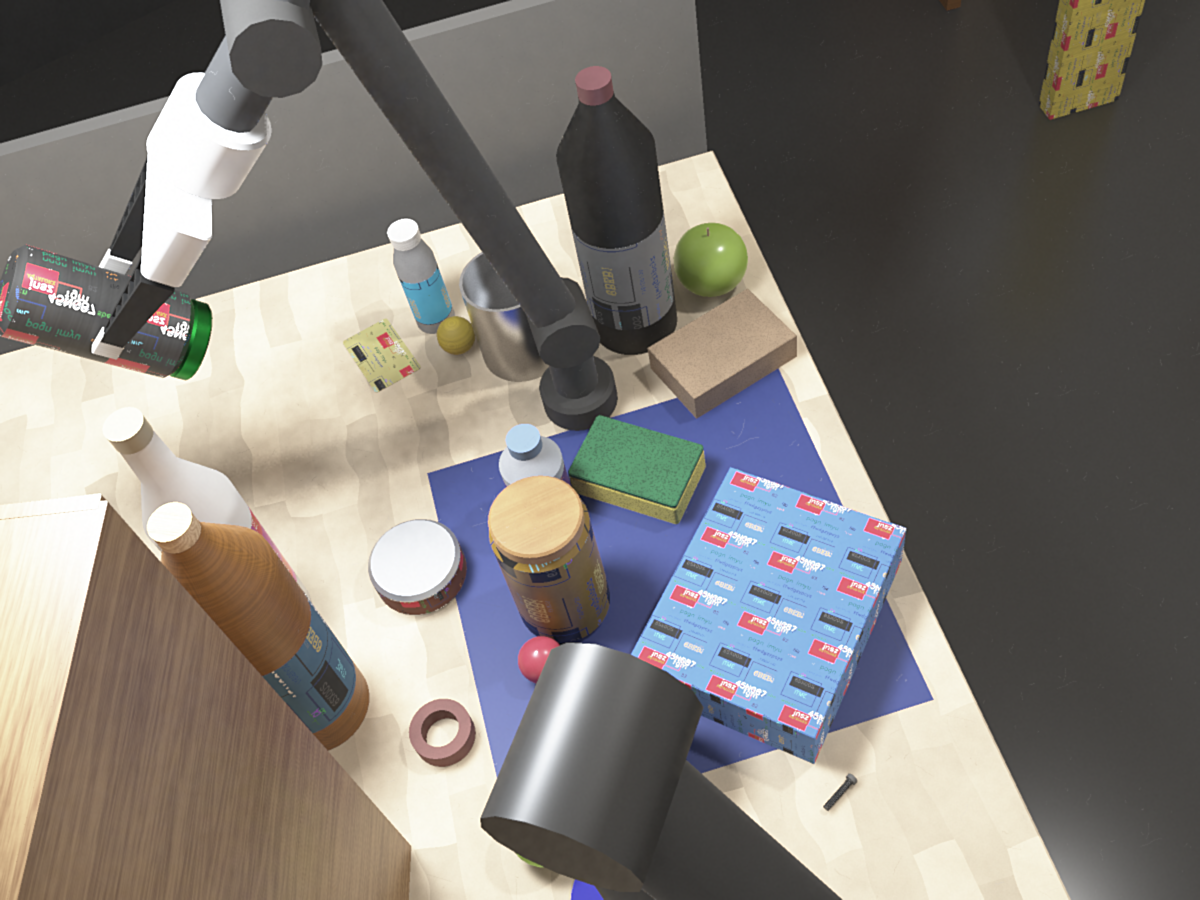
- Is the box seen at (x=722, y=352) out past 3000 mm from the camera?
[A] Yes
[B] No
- B
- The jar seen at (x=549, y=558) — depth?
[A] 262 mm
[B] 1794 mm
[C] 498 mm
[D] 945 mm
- D
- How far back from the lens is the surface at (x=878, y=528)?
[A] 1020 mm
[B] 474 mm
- A
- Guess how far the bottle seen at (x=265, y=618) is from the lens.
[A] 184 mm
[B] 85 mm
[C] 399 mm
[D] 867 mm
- D
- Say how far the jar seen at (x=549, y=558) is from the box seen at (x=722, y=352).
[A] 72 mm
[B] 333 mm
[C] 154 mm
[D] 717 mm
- B
